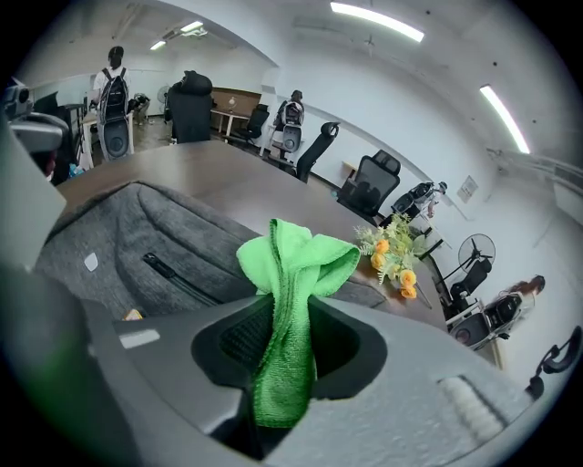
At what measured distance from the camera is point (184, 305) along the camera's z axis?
0.304ft

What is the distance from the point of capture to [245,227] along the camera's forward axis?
0.589 ft

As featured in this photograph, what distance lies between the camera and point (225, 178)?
353 mm

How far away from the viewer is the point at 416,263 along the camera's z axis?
0.317m

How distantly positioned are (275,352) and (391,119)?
3.504m

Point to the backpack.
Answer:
(109, 238)

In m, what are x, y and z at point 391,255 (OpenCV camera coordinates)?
(0.237, 0.065, 0.285)

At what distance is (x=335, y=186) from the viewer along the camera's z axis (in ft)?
10.268

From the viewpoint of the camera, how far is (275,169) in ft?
1.758

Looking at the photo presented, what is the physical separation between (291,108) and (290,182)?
2116 millimetres

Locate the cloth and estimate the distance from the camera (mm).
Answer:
(293, 275), 94 mm

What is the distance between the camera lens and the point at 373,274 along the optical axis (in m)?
0.294

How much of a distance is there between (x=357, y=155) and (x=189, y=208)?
3.301 metres

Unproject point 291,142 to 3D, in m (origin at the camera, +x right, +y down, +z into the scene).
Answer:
(-0.013, -1.415, 2.066)

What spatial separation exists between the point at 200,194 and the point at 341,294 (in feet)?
1.056

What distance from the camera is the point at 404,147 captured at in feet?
6.854

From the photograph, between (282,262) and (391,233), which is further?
(391,233)

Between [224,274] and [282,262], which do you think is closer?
[282,262]

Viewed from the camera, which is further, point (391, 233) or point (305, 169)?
point (305, 169)
